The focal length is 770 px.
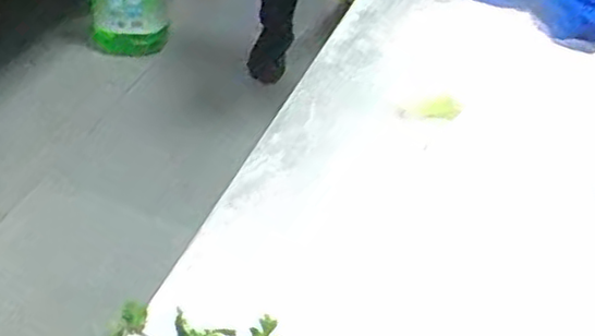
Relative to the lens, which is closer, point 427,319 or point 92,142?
point 427,319

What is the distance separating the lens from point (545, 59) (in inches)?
30.80

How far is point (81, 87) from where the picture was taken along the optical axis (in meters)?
2.163

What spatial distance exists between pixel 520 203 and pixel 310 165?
7.05 inches

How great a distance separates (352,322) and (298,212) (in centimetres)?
10.9

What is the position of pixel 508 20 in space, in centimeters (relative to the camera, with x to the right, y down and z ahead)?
(21.9, -15.3, 79.8)

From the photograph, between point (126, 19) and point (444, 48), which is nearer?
point (444, 48)

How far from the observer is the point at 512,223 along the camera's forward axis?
2.108 ft

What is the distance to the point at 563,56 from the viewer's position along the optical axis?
78.9cm

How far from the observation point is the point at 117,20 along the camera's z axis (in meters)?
1.907

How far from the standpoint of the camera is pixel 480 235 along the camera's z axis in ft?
2.095

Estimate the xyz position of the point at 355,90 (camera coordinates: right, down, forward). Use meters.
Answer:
(0.053, -0.071, 0.698)

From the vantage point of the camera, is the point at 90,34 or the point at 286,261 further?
the point at 90,34

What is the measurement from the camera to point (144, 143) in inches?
88.24

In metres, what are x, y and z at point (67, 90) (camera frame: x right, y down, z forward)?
(-0.653, -0.221, 2.190)

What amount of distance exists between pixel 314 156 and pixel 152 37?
139.3 centimetres

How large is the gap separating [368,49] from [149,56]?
1.465 meters

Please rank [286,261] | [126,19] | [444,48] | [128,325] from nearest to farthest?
[128,325] → [286,261] → [444,48] → [126,19]

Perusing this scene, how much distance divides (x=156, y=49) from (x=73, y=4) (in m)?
0.249

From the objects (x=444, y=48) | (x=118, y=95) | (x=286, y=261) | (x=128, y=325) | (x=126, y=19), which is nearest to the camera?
(x=128, y=325)

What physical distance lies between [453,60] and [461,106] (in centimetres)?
6.8

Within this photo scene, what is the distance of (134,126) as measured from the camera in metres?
2.208

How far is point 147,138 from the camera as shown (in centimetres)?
223.8
